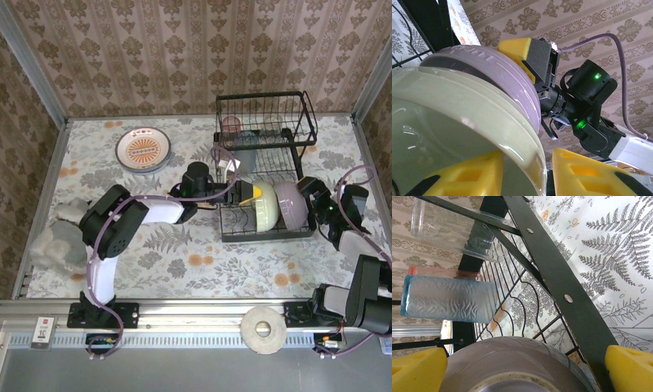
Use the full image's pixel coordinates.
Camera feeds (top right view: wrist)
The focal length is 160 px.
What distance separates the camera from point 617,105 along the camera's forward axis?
592mm

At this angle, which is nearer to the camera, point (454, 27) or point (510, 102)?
point (510, 102)

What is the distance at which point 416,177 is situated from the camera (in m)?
0.123

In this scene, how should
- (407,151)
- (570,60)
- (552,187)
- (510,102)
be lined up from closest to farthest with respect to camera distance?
1. (510,102)
2. (407,151)
3. (552,187)
4. (570,60)

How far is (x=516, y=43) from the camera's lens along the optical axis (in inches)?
7.45

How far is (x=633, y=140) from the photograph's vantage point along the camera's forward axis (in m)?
0.280

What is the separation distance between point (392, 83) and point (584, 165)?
3.52 inches

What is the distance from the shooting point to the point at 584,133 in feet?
0.922

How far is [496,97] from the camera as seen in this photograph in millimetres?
85

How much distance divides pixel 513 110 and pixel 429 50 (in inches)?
9.88

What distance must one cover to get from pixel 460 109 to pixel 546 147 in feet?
2.291

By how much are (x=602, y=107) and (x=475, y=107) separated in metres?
0.622

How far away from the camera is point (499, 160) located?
0.267 ft

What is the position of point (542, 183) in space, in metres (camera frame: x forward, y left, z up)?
(0.084, -0.010, -0.045)

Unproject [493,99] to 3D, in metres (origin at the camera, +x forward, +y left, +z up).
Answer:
(0.082, 0.016, -0.001)

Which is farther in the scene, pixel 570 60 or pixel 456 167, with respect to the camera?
pixel 570 60

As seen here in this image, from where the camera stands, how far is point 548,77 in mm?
202
